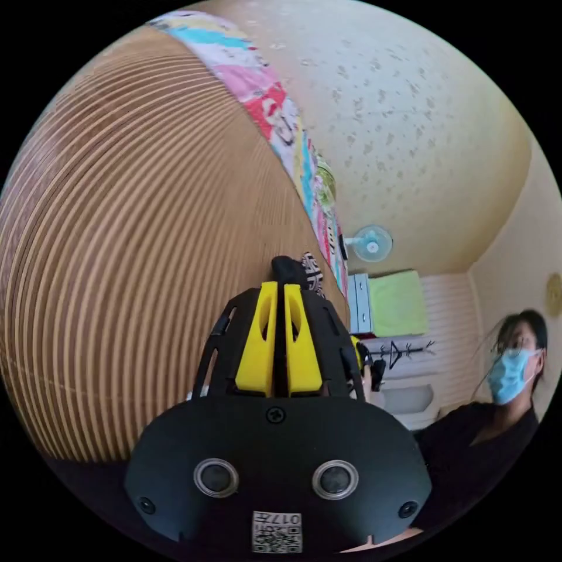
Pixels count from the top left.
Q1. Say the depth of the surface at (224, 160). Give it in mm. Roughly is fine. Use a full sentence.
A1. From the look of it, the surface at (224, 160) is 164 mm from the camera.

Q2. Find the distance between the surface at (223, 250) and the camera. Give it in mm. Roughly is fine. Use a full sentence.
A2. The surface at (223, 250) appears at a camera distance of 159 mm.

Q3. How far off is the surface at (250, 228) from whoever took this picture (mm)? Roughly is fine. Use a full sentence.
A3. From the viewpoint of this photo, the surface at (250, 228) is 204 mm away.

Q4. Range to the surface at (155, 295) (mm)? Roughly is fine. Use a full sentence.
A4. From the look of it, the surface at (155, 295) is 95 mm from the camera.

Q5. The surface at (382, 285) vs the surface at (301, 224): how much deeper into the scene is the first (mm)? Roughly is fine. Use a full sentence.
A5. With the surface at (301, 224) set to zero depth, the surface at (382, 285) sits at 1877 mm.

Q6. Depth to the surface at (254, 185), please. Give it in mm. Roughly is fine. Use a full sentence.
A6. The camera is separated from the surface at (254, 185) by 221 mm.

